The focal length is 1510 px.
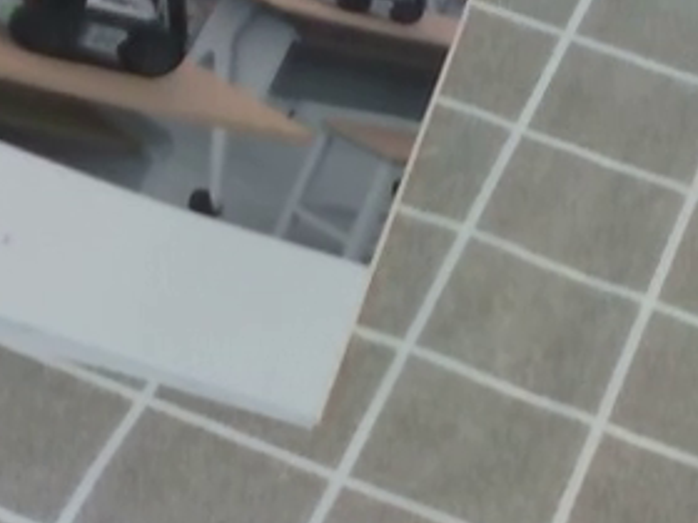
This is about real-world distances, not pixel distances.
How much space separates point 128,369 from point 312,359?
0.04 meters

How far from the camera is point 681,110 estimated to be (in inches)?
15.79

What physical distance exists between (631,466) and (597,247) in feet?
0.20

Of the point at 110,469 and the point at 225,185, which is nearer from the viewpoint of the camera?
the point at 110,469

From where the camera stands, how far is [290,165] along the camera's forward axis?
37.5cm

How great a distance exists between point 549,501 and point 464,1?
0.15 meters

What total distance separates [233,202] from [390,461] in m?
0.08

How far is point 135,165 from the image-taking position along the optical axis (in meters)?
0.37

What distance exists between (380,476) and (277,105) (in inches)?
4.20

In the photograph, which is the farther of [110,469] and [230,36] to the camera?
[230,36]

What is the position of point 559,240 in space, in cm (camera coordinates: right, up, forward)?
(5.2, 0.5, 37.1)

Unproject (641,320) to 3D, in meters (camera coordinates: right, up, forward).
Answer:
(0.070, -0.014, 0.359)

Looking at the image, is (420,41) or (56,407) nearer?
(56,407)

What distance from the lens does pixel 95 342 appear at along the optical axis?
1.120 feet

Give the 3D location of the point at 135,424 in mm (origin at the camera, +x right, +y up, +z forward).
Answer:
(-47, -36, 331)

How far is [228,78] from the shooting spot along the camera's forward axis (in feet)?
1.27

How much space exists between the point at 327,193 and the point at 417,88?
44 millimetres

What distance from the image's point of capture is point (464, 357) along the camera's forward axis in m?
0.35

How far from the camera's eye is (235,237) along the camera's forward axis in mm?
360

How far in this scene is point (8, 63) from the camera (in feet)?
1.25

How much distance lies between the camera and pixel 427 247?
36.7 centimetres
